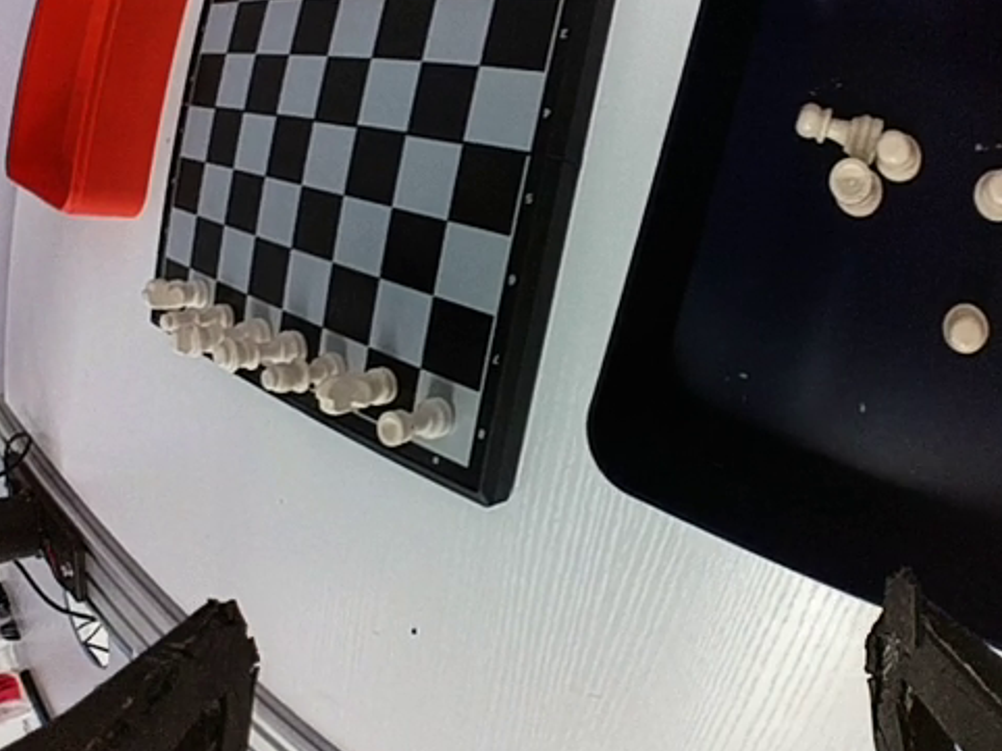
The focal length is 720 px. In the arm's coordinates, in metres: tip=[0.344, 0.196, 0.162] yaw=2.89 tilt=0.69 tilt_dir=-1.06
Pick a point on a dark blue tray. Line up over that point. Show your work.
Dark blue tray: pixel (786, 402)
Going straight down, the gripper lands at: (788, 442)
Offset right in the image ~ 0.000 m
Offset up in the image ~ 0.013 m
Image right, in the arm's axes = (cos(yaw), sin(yaw)) = (cos(2.89), sin(2.89)) = (-0.969, 0.249)
Image up, in the arm's axes = (-sin(yaw), cos(yaw)) = (-0.249, -0.969)
Move = offset right * image right + offset up * image up = 0.000 * (-0.969, 0.249) + 0.013 * (-0.249, -0.969) = (-0.003, -0.013) m
New position = tip + move = (0.344, 0.196) + (-0.003, -0.013) = (0.341, 0.183) m
Distance to move = sqrt((-0.003)**2 + (-0.013)**2) = 0.013 m
Lined up before the move (within 0.02 m)? 0.013 < 0.02, so yes
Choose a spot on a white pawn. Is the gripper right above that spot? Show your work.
White pawn: pixel (431, 421)
Going straight down, the gripper lands at: (788, 442)
Offset right in the image ~ -0.136 m
Offset up in the image ~ 0.002 m
Image right, in the arm's axes = (cos(yaw), sin(yaw)) = (cos(2.89), sin(2.89)) = (-0.969, 0.249)
Image up, in the arm's axes = (-sin(yaw), cos(yaw)) = (-0.249, -0.969)
Move = offset right * image right + offset up * image up = -0.136 * (-0.969, 0.249) + 0.002 * (-0.249, -0.969) = (0.131, -0.036) m
New position = tip + move = (0.344, 0.196) + (0.131, -0.036) = (0.475, 0.160) m
Distance to move = sqrt(0.131**2 + (-0.036)**2) = 0.136 m
Lined up (within 0.02 m)? 0.136 >= 0.02, so no
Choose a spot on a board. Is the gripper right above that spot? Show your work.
Board: pixel (379, 146)
Going straight down, the gripper lands at: (788, 442)
Offset right in the image ~ -0.172 m
Offset up in the image ~ 0.119 m
Image right, in the arm's axes = (cos(yaw), sin(yaw)) = (cos(2.89), sin(2.89)) = (-0.969, 0.249)
Image up, in the arm's axes = (-sin(yaw), cos(yaw)) = (-0.249, -0.969)
Move = offset right * image right + offset up * image up = -0.172 * (-0.969, 0.249) + 0.119 * (-0.249, -0.969) = (0.137, -0.158) m
New position = tip + move = (0.344, 0.196) + (0.137, -0.158) = (0.481, 0.038) m
Distance to move = sqrt(0.137**2 + (-0.158)**2) = 0.209 m
Lined up (within 0.02 m)? 0.209 >= 0.02, so no
